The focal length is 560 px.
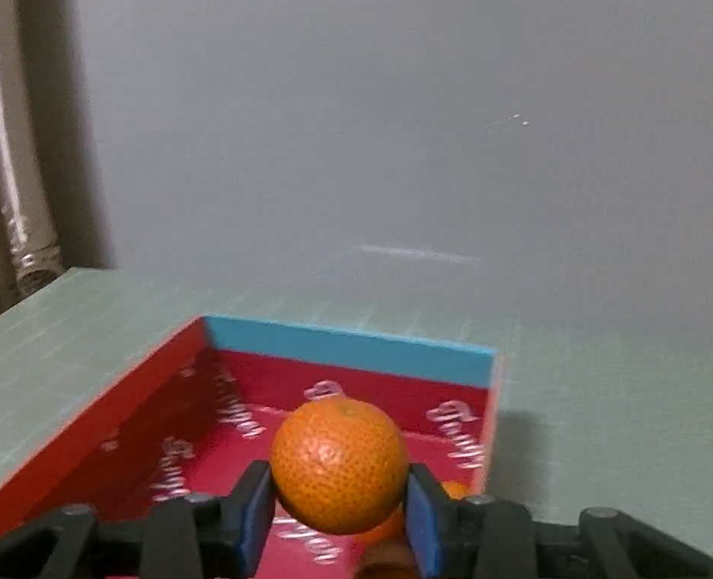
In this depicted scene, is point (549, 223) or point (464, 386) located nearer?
point (464, 386)

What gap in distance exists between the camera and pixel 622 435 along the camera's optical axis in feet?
0.92

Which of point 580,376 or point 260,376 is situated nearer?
point 260,376

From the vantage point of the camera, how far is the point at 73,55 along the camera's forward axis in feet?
1.72

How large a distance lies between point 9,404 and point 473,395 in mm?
296

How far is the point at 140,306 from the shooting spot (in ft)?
1.49

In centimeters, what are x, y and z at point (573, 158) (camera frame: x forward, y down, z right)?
(39.9, -10.4, 16.6)

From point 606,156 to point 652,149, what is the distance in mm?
38

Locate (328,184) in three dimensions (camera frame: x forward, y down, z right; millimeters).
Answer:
(481, -92, -24)

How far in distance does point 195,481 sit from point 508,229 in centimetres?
30.8

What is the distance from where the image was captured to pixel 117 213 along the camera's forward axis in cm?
58.2

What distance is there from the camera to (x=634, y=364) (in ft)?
1.14

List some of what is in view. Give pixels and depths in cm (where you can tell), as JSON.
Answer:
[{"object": "red box", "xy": [345, 349], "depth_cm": 28.1}, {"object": "orange tangerine", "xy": [339, 466]}]

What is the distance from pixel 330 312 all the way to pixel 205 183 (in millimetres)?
197

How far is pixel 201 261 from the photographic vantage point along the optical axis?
0.56 metres

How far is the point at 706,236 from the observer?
1.232 ft

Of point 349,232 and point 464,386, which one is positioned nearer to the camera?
point 464,386

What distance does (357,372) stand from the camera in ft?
0.93
